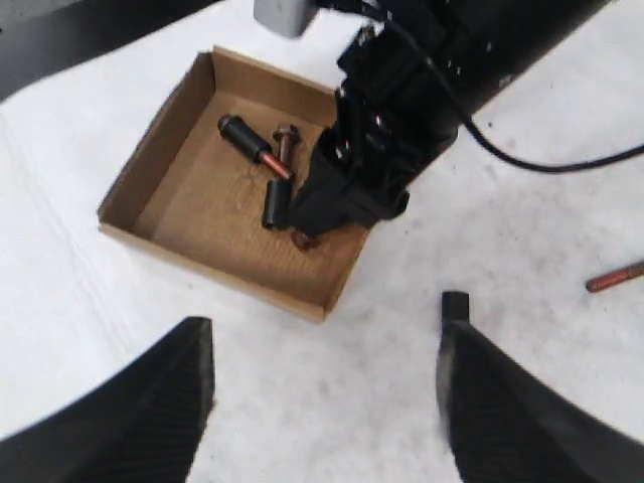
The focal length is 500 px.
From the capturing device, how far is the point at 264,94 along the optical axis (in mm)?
364

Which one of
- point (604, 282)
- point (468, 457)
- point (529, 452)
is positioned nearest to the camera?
point (529, 452)

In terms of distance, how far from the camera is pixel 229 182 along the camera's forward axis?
13.82 inches

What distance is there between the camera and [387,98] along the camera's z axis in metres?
0.22

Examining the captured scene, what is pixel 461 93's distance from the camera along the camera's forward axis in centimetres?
20.7

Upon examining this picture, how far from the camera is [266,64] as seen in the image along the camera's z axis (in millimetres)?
341

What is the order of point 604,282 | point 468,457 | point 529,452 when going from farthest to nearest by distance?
1. point 604,282
2. point 468,457
3. point 529,452

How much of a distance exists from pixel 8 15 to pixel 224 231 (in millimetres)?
247

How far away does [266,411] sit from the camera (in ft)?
1.00

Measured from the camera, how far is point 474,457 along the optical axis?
0.10 metres

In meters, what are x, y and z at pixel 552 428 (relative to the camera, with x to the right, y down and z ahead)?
(0.034, 0.031, 0.074)

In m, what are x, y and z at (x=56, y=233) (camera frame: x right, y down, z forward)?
(-0.176, 0.009, 0.333)

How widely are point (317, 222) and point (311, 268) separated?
2.41 inches

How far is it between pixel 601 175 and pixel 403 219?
15.3 cm

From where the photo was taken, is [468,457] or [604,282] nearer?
[468,457]

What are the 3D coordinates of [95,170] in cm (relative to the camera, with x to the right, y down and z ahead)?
(-15.9, -3.4, 34.9)

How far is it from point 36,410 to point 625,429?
359mm

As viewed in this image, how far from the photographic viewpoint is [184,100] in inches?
13.51

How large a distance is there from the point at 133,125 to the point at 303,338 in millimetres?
196

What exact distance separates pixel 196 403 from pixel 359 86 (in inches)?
6.23

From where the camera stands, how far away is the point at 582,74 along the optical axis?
1.310 ft

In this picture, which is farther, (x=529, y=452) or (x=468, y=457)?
(x=468, y=457)

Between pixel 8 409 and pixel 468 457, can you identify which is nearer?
pixel 468 457
